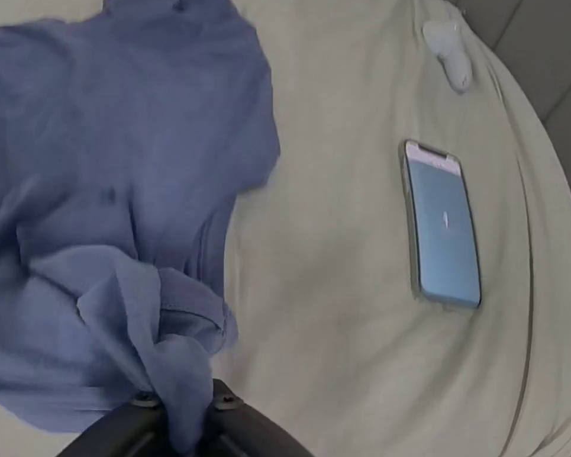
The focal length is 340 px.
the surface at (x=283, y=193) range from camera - 9.5 inches
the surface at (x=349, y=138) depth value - 11.3 inches
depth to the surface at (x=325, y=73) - 12.6 inches
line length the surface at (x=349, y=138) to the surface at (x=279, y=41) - 5.5 inches
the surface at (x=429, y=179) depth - 11.4 inches
